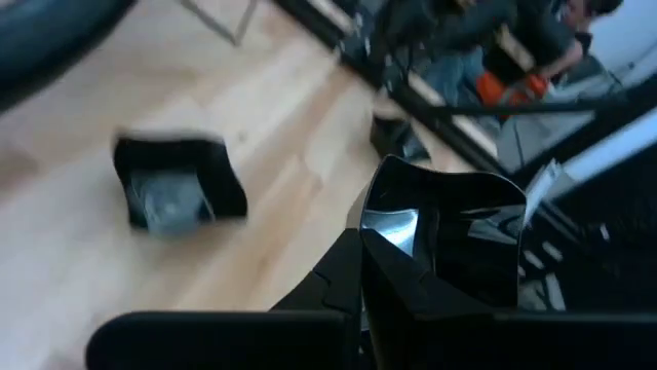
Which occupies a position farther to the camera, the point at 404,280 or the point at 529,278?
the point at 529,278

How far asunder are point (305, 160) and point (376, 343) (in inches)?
12.52

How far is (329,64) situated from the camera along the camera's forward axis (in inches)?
22.10

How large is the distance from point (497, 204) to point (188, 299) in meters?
0.211

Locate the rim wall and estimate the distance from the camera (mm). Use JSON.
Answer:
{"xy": [472, 231], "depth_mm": 145}

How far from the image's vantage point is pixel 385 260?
8.1 centimetres

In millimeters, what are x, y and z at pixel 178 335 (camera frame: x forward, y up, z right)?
(35, -16, -16)

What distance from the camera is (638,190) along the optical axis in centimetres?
226.1

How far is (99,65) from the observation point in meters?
0.307

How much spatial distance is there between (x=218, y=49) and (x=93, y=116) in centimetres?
19.2

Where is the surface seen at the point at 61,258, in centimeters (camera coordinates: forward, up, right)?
(21.0, -4.5, -17.2)

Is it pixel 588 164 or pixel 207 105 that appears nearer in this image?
pixel 207 105

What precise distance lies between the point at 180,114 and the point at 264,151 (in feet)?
0.297

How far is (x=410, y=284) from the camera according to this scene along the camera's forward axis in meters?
0.068

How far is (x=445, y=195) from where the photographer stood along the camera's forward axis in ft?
0.477

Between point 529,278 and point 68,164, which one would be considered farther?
point 529,278

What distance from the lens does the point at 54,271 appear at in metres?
0.204

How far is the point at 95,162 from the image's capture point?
0.839ft
